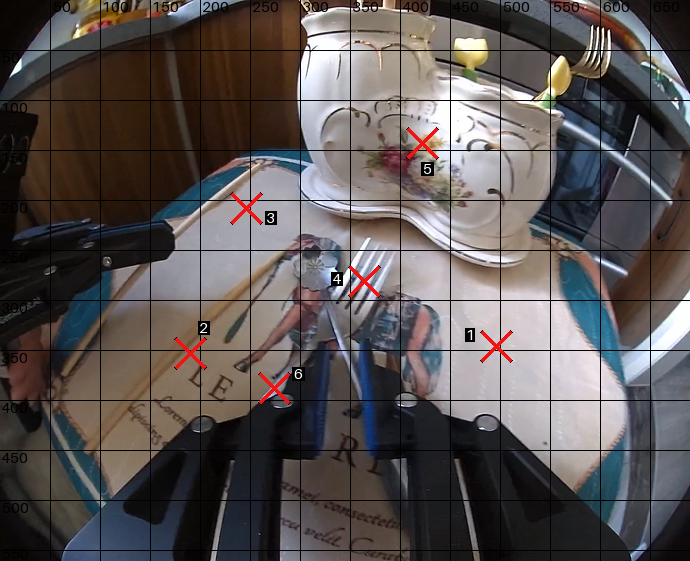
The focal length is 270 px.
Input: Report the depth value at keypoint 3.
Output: 0.210 meters
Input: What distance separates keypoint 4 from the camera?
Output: 0.159 meters
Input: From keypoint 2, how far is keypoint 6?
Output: 0.055 meters
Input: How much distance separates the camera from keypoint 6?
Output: 0.117 meters
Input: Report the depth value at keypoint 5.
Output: 0.123 meters
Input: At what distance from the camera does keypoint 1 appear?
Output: 0.130 meters
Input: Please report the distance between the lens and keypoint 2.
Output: 0.126 meters
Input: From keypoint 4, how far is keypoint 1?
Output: 0.087 meters
